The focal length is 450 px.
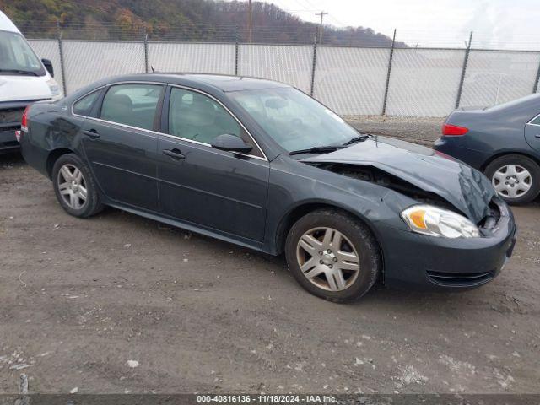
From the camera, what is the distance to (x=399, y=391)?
2529 mm

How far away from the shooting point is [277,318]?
3170 millimetres

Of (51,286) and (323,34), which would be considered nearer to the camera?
(51,286)

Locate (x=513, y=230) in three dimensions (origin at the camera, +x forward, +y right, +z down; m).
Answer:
(3.40, 1.85, 0.22)

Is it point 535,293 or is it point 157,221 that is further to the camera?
point 157,221

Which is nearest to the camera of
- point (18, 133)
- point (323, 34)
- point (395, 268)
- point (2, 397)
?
point (2, 397)

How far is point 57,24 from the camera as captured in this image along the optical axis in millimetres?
14523

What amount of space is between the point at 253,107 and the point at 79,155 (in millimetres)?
1987

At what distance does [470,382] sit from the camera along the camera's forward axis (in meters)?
2.62

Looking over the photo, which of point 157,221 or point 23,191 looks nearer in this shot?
point 157,221

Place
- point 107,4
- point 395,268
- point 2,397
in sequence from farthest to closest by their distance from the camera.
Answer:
point 107,4 > point 395,268 > point 2,397

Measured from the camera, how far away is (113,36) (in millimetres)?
16797

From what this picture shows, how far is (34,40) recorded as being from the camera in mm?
14469

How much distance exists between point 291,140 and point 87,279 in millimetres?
2014

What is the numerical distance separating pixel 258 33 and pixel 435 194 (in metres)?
14.8

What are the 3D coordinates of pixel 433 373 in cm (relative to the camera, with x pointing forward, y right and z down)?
(269, 98, 103)

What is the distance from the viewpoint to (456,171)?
3746mm

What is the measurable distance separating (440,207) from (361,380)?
1306mm

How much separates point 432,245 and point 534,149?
11.2 feet

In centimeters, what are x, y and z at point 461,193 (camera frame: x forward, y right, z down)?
(334, 143, -7)

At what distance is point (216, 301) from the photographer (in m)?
3.37

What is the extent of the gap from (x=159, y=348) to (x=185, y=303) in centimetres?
55

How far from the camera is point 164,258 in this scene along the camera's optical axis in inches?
159
